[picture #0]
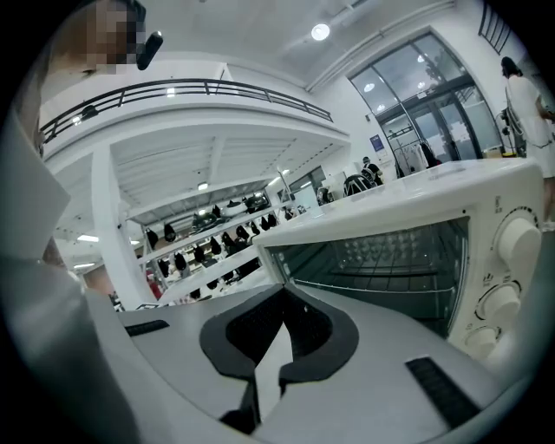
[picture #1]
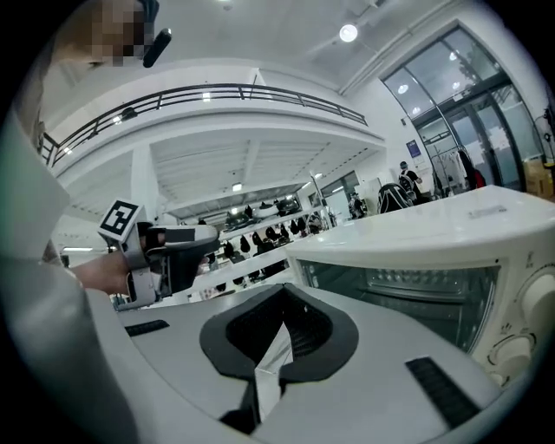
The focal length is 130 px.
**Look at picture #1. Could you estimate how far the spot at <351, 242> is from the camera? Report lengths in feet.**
0.6 feet

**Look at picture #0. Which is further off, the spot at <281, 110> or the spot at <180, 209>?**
the spot at <281, 110>

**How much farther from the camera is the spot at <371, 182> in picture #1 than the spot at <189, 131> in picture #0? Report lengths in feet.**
7.4 feet

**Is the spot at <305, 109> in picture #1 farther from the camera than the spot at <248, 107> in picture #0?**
yes

